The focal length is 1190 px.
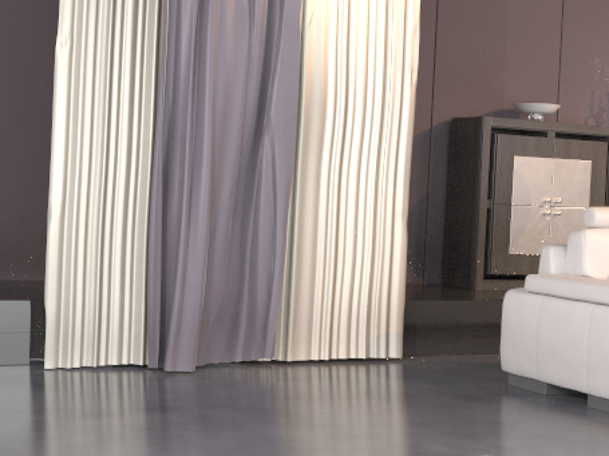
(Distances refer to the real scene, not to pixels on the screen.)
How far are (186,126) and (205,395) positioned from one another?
1.27 metres

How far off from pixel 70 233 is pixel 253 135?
100cm

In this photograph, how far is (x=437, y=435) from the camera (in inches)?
170

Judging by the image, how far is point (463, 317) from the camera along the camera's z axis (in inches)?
258

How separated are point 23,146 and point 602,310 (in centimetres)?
323

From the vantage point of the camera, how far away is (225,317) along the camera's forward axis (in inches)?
223

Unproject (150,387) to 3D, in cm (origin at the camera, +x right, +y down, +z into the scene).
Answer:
(-65, 68, 505)

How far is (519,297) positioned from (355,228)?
0.98 metres

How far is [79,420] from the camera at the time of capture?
4.28m

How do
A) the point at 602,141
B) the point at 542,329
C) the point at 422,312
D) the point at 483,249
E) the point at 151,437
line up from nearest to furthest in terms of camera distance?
the point at 151,437
the point at 542,329
the point at 422,312
the point at 483,249
the point at 602,141

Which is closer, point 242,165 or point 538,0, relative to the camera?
point 242,165

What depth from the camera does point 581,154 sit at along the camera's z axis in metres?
7.61

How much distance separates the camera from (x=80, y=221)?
5409mm

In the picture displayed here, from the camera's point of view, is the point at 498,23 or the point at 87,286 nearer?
the point at 87,286

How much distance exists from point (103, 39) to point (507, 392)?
244cm

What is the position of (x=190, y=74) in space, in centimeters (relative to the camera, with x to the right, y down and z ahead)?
(-52, -71, 543)

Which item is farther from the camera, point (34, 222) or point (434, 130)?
point (434, 130)

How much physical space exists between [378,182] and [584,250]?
1158mm

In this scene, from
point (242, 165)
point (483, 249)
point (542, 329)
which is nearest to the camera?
point (542, 329)

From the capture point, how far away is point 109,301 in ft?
18.0

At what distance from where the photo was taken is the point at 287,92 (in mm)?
5670

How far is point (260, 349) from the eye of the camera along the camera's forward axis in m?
5.72

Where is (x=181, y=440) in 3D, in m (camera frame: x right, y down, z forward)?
(-0.42, 0.72, 4.03)
